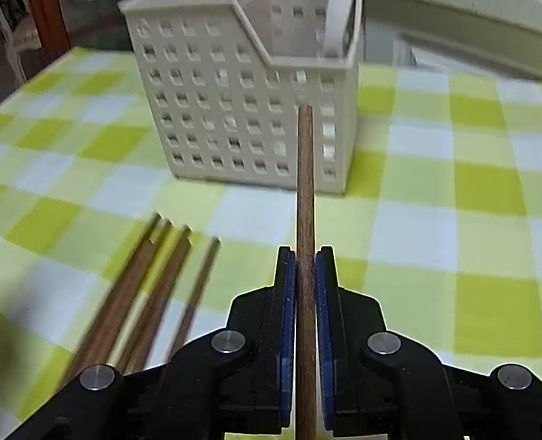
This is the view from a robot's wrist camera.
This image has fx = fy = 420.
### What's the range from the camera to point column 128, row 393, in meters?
About 0.072 m

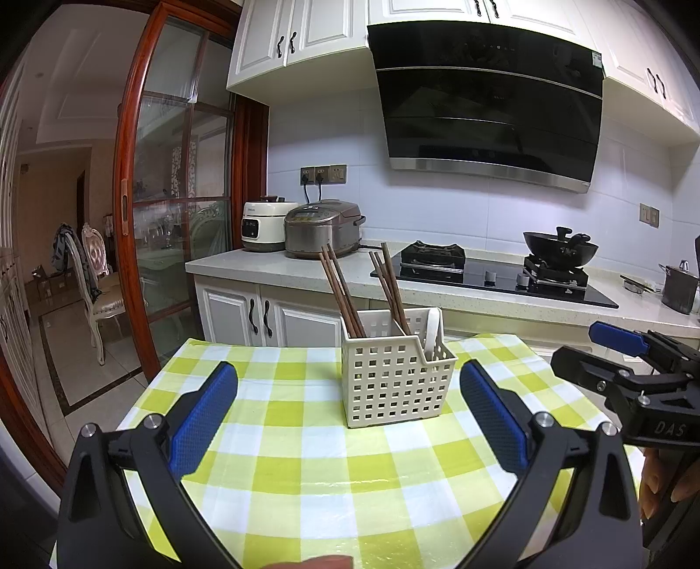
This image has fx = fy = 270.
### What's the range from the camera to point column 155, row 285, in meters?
About 0.986 m

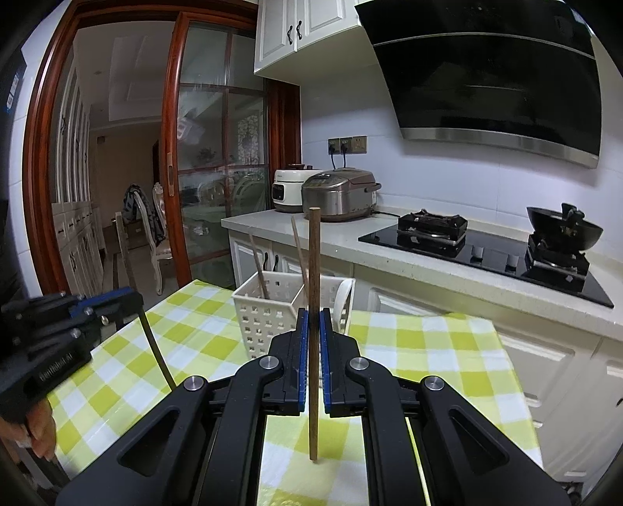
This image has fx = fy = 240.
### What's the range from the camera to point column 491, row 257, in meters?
About 0.524 m

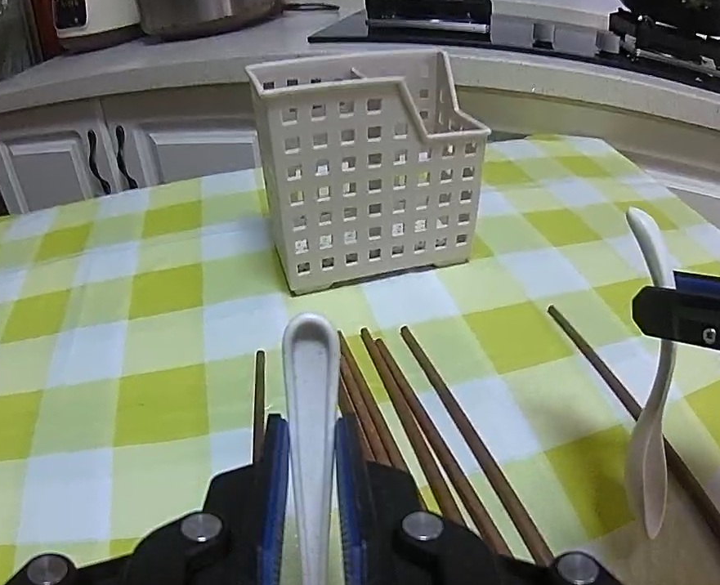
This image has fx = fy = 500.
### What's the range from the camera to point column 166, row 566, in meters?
About 0.063 m

